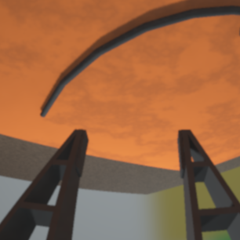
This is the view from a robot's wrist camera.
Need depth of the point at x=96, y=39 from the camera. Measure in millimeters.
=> It's 157 mm away.
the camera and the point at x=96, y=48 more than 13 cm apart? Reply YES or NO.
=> YES
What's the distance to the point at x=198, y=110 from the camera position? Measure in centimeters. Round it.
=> 25 cm, roughly.
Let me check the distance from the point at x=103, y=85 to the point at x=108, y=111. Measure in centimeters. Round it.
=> Around 5 cm, point to point.
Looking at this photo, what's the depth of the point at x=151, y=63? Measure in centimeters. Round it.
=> Approximately 18 cm.
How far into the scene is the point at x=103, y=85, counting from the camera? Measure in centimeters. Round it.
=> Somewhere near 20 cm.
